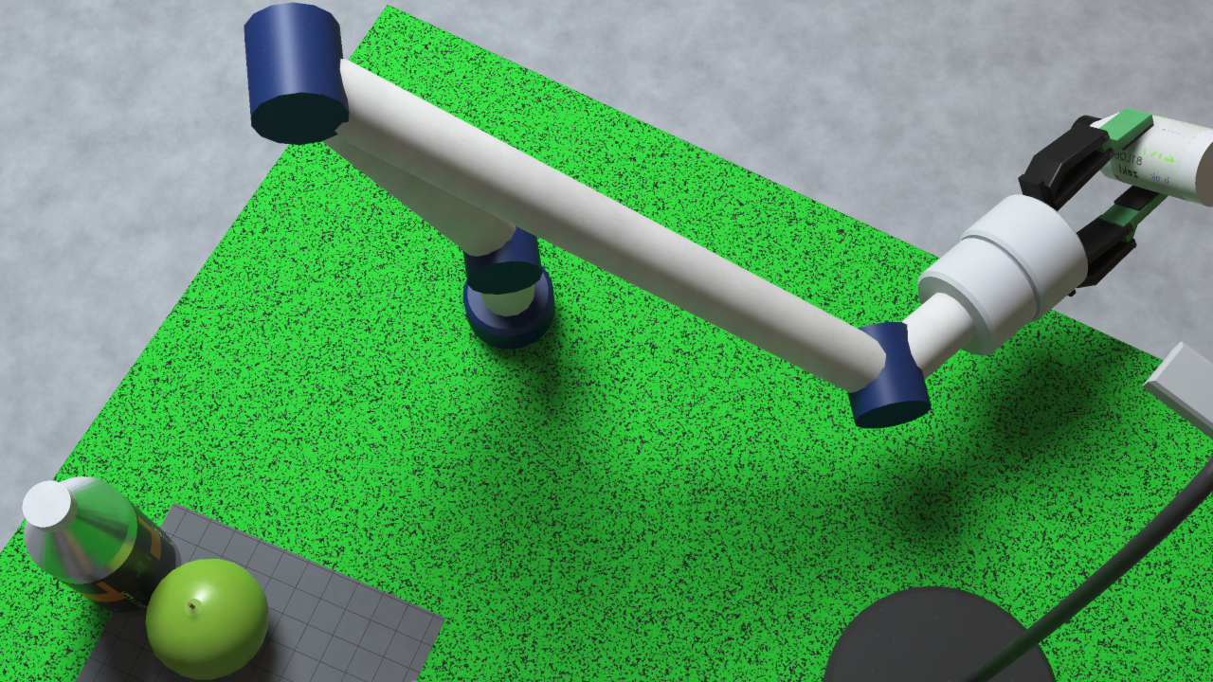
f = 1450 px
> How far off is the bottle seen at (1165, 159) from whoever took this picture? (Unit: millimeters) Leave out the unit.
1029
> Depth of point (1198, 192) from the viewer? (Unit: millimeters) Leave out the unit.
1017
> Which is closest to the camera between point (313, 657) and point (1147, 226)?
point (313, 657)
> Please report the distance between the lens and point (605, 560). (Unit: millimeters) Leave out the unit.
1074
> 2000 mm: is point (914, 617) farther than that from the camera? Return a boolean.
False
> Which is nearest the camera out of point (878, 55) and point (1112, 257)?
point (1112, 257)
